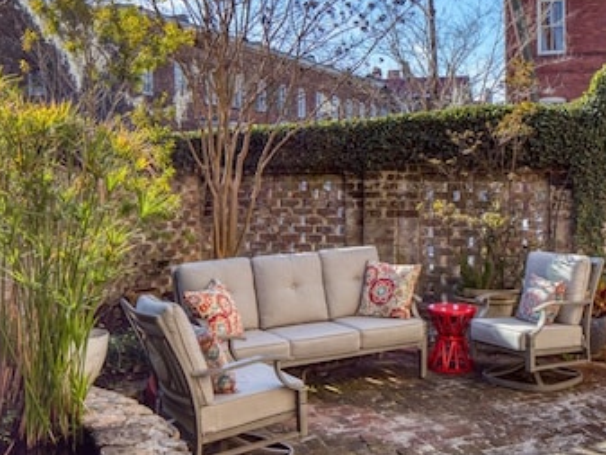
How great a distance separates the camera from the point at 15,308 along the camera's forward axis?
10.4ft

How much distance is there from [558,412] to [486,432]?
2.23ft

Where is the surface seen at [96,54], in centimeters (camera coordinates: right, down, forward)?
(-211, -179, 770)

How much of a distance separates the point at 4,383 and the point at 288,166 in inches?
221

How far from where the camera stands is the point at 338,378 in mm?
5808

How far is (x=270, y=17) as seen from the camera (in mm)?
7446

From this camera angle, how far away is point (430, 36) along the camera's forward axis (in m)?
12.6

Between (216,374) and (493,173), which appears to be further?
(493,173)

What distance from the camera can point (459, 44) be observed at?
13.1 meters

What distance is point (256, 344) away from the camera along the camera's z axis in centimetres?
513

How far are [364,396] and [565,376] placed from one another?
1735 mm

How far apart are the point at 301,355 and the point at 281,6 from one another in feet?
12.8

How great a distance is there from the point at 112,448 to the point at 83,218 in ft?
3.24

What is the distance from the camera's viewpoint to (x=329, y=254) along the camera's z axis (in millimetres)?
6179

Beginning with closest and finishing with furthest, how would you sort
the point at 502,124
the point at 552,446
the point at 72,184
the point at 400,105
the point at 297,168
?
the point at 72,184 < the point at 552,446 < the point at 502,124 < the point at 297,168 < the point at 400,105

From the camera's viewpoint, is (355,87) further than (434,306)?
Yes

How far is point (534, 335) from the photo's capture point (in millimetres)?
5241

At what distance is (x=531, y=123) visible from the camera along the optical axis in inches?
274

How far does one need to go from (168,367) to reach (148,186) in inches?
45.2

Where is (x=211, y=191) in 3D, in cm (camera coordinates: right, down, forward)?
(-103, -41, 831)

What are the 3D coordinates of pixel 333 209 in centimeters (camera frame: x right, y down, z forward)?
(37, -21, 832)

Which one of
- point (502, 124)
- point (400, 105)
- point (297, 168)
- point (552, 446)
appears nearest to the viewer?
point (552, 446)
